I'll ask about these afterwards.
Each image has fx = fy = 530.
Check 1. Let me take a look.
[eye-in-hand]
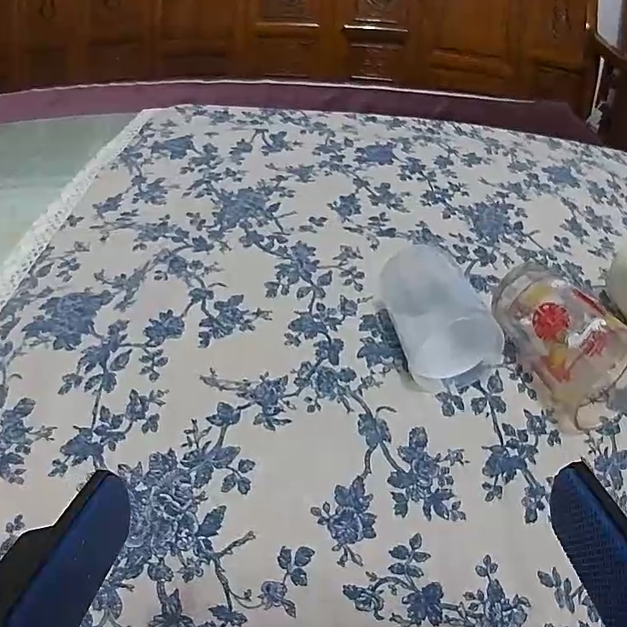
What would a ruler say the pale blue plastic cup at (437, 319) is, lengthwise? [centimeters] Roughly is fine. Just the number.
10
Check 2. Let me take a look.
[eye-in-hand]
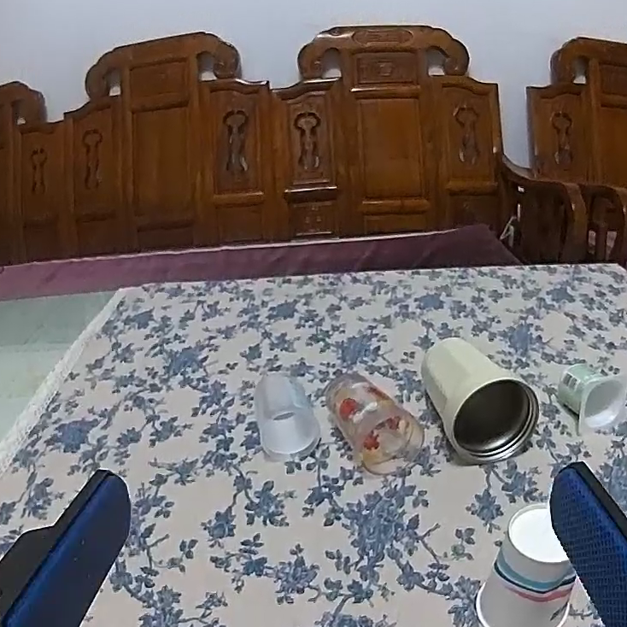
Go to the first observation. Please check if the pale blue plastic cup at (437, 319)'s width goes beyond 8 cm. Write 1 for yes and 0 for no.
0
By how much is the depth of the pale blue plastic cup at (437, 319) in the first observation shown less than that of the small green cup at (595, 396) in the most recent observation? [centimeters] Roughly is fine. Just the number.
21
